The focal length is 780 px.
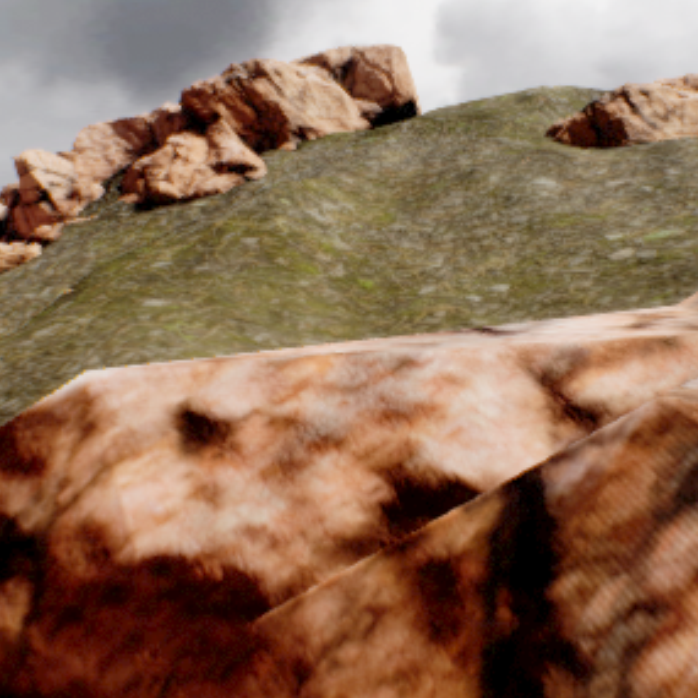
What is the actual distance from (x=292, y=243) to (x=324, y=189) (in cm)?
1402

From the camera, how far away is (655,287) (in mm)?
28217

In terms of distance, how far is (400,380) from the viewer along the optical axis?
4.86 meters

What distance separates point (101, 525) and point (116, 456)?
0.40 metres

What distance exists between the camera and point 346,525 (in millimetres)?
4376

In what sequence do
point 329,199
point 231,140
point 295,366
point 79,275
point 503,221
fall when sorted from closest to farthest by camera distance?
point 295,366, point 503,221, point 329,199, point 79,275, point 231,140

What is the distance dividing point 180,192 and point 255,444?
74660 mm

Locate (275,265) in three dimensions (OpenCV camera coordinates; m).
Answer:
(-3.36, -4.14, 38.51)

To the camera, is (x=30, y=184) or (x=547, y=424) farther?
(x=30, y=184)

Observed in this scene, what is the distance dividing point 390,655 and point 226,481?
1.47 m

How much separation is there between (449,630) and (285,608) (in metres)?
0.85

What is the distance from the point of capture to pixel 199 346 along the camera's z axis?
27.5 metres

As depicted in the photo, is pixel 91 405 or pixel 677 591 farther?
pixel 91 405

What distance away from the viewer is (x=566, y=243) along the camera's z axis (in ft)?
123

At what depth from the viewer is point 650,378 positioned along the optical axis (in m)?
4.62

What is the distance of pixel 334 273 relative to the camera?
38.3 metres

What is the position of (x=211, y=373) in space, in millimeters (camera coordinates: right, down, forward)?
(-823, 134, 5080)

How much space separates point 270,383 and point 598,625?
250 centimetres

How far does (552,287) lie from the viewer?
106ft

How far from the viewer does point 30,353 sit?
29469 millimetres

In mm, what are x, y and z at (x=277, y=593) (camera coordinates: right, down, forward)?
(-336, 1241, 4223)

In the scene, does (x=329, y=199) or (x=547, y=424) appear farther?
(x=329, y=199)

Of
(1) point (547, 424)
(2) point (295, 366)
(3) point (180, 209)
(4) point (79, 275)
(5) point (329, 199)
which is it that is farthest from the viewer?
(3) point (180, 209)
